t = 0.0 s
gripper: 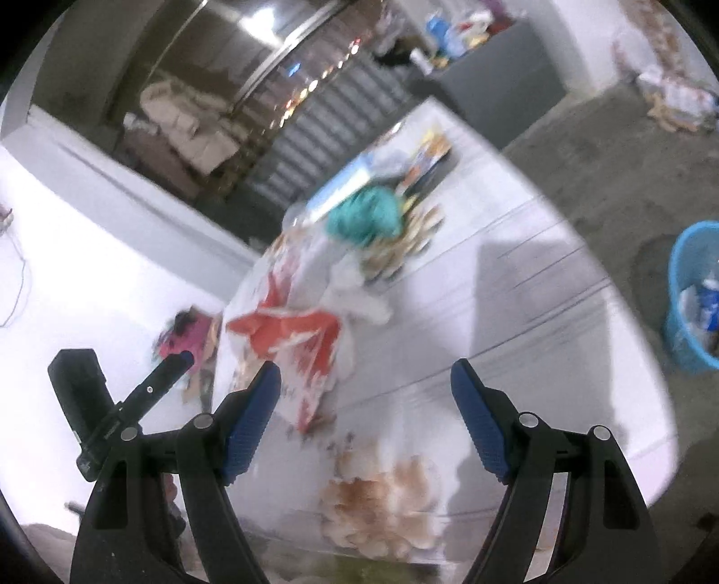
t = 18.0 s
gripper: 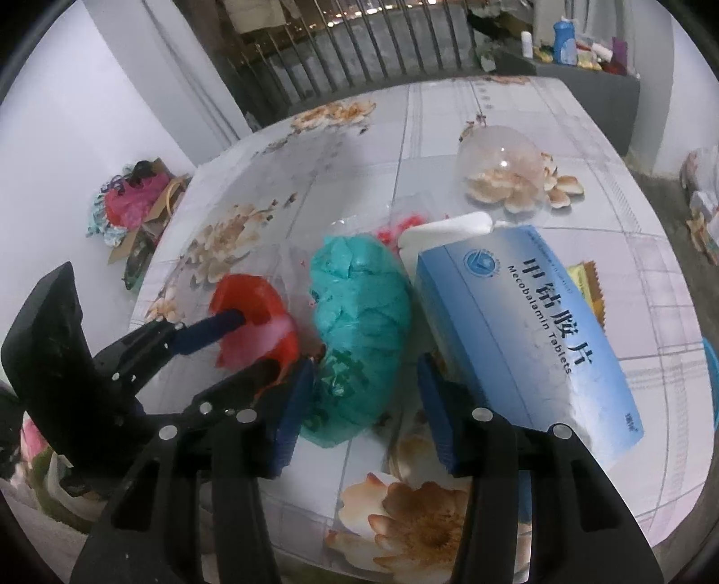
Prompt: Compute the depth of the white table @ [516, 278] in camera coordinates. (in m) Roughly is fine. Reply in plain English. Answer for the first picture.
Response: It's 0.14 meters away.

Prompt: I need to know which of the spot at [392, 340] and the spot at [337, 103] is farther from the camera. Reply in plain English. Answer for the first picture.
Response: Probably the spot at [337, 103].

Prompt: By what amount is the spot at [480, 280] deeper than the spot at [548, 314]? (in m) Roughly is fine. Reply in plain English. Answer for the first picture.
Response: The spot at [480, 280] sits 0.04 meters further back.

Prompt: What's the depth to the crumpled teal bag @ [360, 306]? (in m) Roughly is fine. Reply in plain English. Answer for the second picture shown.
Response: I'd estimate 0.13 meters.

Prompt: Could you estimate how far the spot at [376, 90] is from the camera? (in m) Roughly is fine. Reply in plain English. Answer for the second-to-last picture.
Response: It's roughly 1.80 meters from the lens.

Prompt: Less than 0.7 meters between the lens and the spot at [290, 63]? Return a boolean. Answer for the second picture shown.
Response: False

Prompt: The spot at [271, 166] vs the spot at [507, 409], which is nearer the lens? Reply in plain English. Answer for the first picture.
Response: The spot at [507, 409] is closest.

